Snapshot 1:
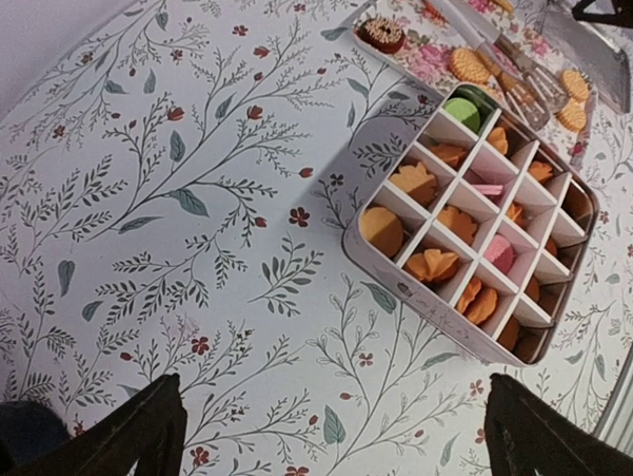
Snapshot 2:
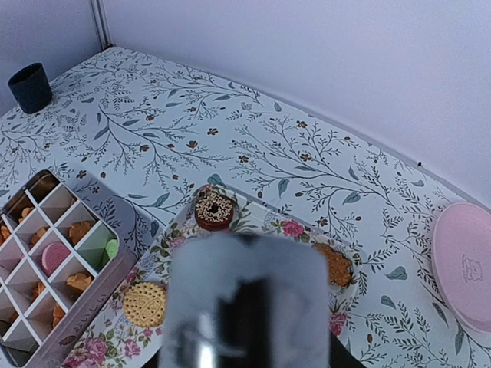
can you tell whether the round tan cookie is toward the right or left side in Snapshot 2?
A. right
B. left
B. left
